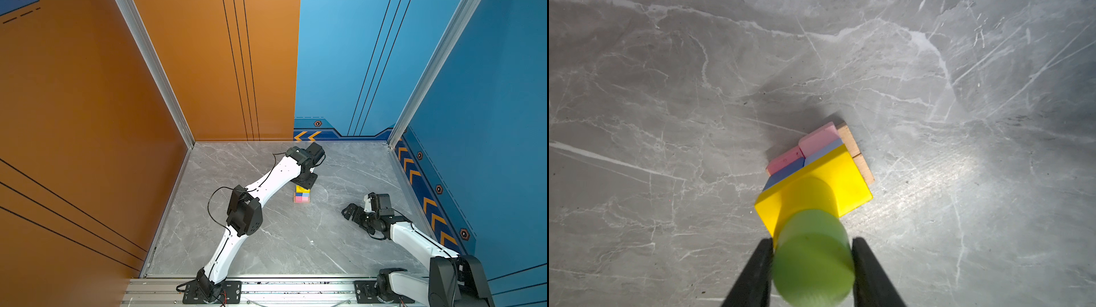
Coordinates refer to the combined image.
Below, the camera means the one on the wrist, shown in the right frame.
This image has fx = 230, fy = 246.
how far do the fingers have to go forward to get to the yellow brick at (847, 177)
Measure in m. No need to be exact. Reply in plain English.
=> Counting only the direction the gripper points, the yellow brick at (847, 177) is ahead of the jaw tips by 0.04 m.
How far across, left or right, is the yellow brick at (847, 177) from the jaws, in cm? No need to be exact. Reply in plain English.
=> The side-to-side move that centers the gripper on the yellow brick at (847, 177) is 2 cm right.
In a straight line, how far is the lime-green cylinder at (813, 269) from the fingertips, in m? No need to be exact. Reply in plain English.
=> The gap between the jaw tips and the lime-green cylinder at (813, 269) is about 0.01 m.
